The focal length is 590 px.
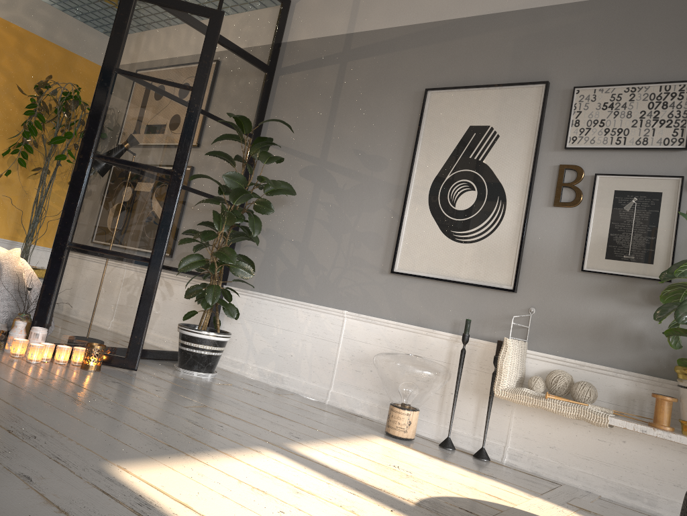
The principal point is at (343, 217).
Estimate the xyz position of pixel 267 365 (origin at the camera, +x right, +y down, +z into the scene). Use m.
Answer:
(-0.54, 1.04, 4.18)

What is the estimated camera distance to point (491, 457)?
10.3ft

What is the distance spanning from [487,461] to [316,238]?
1.83 metres

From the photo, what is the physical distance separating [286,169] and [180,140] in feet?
3.34

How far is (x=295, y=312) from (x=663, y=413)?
2351 mm

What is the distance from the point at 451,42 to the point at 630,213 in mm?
1631

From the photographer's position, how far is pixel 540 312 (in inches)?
125

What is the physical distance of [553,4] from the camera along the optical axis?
11.7ft

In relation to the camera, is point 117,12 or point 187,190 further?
point 187,190

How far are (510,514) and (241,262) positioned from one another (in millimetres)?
2222

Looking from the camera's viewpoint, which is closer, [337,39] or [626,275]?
[626,275]

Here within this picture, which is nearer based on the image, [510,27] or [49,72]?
[510,27]

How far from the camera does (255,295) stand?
4.38m

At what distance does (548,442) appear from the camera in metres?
3.01

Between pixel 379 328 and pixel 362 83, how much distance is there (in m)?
1.75

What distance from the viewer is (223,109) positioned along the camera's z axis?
4.46m

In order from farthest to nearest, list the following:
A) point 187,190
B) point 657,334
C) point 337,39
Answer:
point 337,39 → point 187,190 → point 657,334

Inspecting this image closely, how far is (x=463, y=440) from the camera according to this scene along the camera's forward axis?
3247mm

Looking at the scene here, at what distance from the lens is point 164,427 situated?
2.44 metres

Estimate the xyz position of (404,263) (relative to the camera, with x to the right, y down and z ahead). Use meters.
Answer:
(0.38, 0.29, 3.71)

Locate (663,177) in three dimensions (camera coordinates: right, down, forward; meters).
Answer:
(1.60, -0.20, 2.97)

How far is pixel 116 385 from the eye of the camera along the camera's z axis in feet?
10.0

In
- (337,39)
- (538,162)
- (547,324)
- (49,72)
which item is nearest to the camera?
(547,324)
